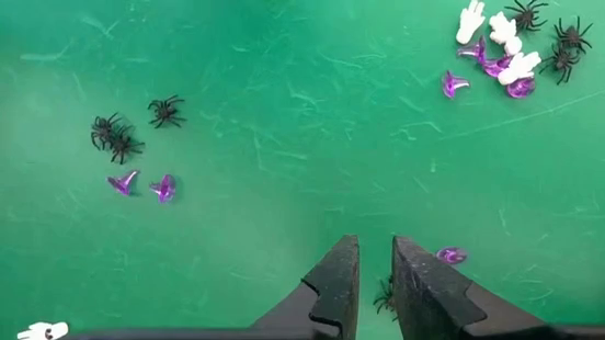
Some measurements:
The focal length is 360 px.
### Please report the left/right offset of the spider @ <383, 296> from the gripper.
0.7 inches to the right.

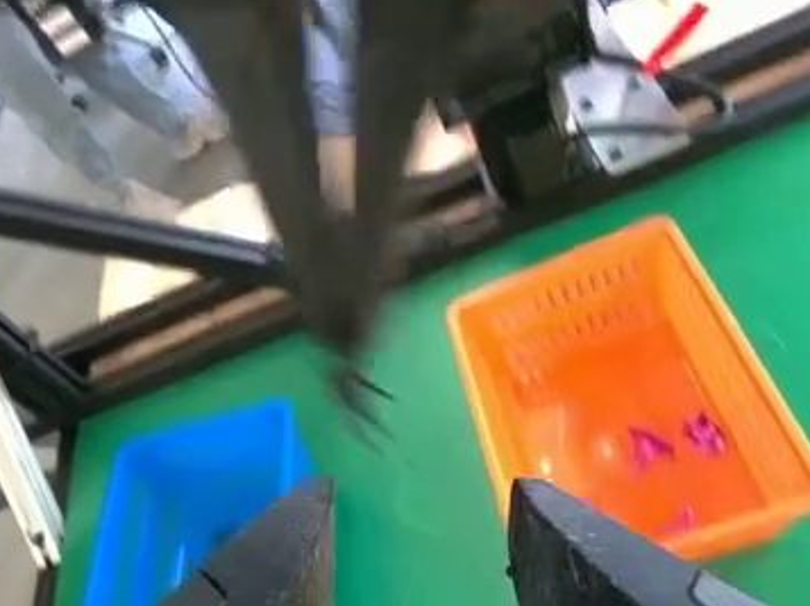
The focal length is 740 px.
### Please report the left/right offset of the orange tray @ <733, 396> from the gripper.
5.6 inches to the right.

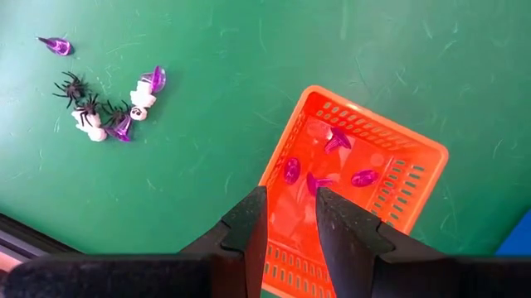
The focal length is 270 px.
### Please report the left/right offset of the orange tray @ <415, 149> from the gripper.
4.0 inches to the right.

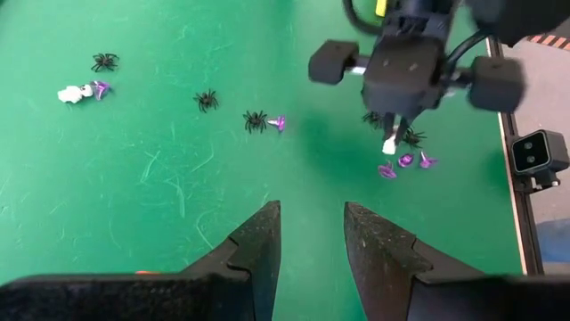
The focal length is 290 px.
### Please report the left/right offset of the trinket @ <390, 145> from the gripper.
4.3 inches to the right.

